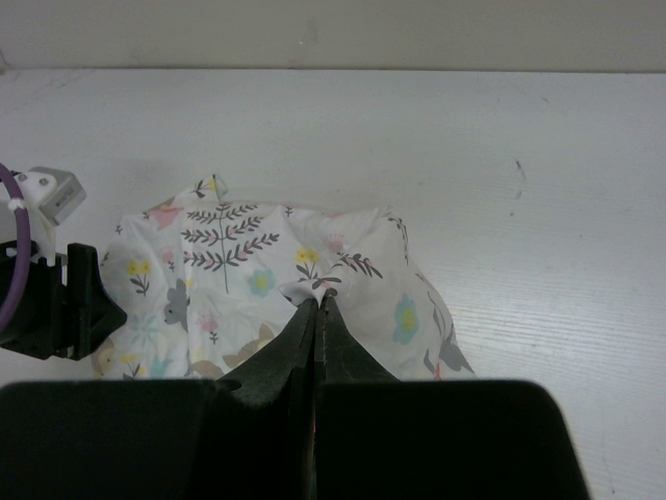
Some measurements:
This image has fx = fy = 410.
between the point at column 282, row 85 and the point at column 554, row 147 which is further from camera
=> point at column 282, row 85
what is distance of the point at column 539, row 196 to the camera
(in m) Number only.
=> 0.387
How far away from the viewer does the point at column 10, row 275 sit in m? Number only.
=> 0.286
Find the real distance, not the image one, between the point at column 539, row 196 and the point at column 511, row 148. (in m) Number only.
=> 0.058
What's the distance from my viewpoint to the point at column 511, row 148 in m? Number only.
=> 0.409
farther from camera: the point at column 193, row 50 or the point at column 640, row 81?
=> point at column 193, row 50
